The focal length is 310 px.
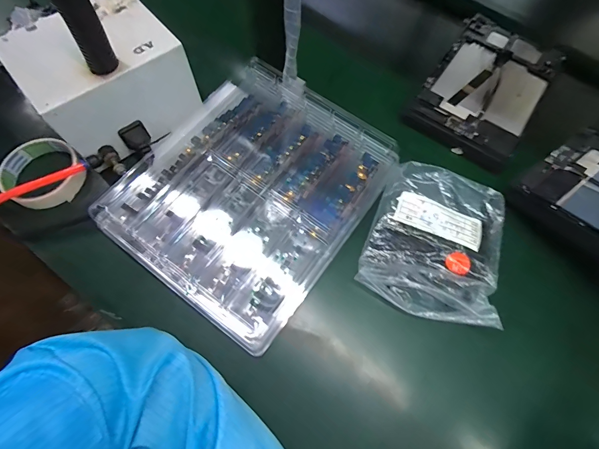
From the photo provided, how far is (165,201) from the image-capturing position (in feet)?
1.098

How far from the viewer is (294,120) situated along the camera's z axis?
384 millimetres

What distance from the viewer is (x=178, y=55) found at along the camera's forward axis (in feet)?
1.096

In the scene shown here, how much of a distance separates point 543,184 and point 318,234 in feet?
0.852

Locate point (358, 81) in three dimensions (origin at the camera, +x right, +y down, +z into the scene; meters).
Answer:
(0.169, -0.409, 0.898)

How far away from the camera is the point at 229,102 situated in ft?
1.268

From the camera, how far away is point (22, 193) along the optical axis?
0.338m

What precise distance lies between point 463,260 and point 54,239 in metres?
0.448

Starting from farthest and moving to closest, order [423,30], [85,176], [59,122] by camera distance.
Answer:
[423,30] → [85,176] → [59,122]

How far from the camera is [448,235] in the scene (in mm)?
351

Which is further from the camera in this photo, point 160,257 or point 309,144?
point 309,144

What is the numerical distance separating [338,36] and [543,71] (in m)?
0.487

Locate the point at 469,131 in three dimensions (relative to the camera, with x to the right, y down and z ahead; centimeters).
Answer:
(21.8, -12.0, 40.4)

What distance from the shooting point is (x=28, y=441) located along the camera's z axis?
17.5 cm

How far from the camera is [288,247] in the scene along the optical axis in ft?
1.065

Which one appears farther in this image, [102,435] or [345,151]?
[345,151]

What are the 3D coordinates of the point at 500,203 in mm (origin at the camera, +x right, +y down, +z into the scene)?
(243, -26, 379)

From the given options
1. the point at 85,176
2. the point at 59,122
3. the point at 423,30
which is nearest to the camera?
the point at 59,122

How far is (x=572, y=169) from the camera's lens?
36.2 centimetres

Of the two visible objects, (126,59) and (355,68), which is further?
(355,68)

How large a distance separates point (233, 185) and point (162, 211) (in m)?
0.080

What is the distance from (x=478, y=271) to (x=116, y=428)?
0.362 meters

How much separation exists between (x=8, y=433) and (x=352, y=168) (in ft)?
1.138
